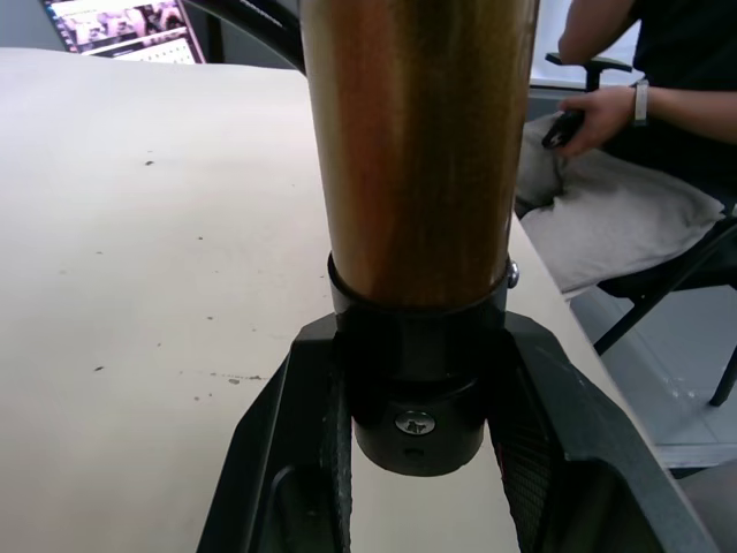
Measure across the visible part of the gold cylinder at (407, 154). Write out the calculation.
Real size ≈ 2.7 cm
Edge pixels: (319, 154), (517, 154)
Size in the image = 517 - 319 = 198 px
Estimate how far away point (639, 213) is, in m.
0.784
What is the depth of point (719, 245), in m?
0.794
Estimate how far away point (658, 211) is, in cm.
78.1
